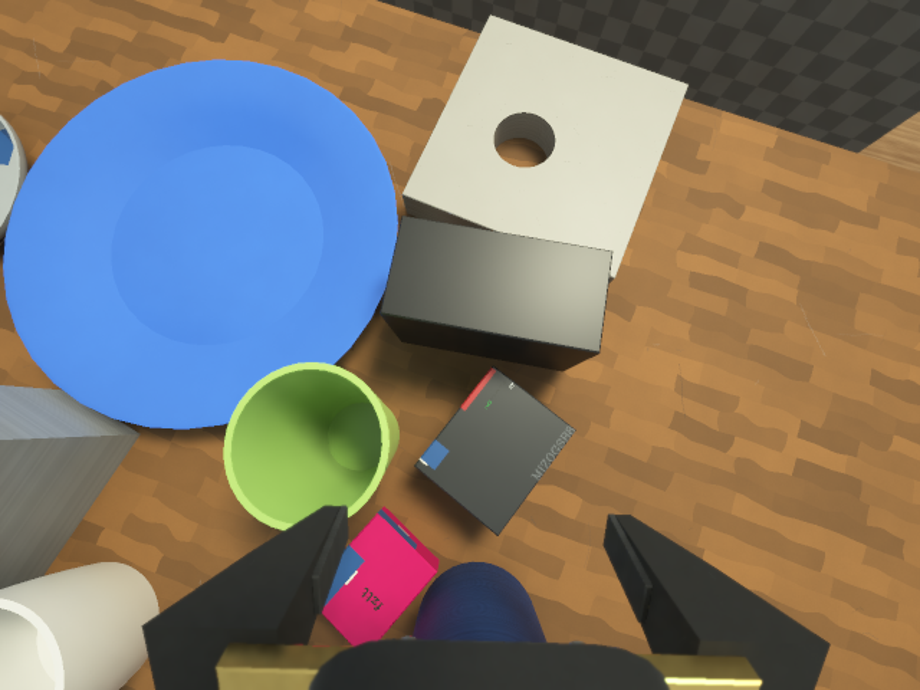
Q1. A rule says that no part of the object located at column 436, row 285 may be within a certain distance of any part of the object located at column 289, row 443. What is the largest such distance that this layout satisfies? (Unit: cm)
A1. 3.3

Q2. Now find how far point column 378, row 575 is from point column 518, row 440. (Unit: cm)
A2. 10.7

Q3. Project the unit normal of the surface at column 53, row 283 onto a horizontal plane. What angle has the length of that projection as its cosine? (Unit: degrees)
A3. 69

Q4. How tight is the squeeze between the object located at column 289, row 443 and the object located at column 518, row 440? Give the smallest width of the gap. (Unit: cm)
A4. 1.2

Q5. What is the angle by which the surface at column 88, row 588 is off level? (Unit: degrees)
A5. 86

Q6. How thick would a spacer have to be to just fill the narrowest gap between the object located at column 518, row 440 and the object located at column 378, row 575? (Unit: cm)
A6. 3.5

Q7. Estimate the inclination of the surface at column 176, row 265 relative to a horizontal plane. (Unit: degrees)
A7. 0

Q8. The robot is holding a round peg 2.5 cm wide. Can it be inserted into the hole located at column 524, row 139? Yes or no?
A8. Yes.

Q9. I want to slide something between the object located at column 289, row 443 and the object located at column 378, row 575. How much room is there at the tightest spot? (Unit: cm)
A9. 1.8

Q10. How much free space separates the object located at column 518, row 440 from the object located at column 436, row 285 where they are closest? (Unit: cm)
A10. 0.9

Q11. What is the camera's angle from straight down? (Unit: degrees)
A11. 10

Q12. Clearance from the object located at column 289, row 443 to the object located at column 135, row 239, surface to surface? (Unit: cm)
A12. 1.5

